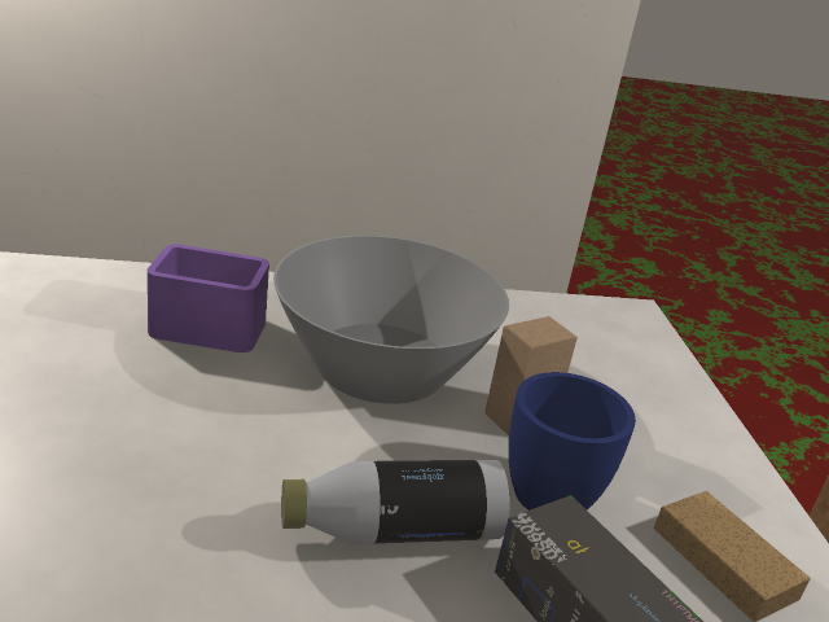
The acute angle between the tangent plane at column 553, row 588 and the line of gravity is 0 degrees.
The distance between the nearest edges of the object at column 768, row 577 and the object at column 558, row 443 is 0.038m.
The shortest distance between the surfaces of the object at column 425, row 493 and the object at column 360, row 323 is 0.087m.
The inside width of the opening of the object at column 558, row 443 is 0.071m.
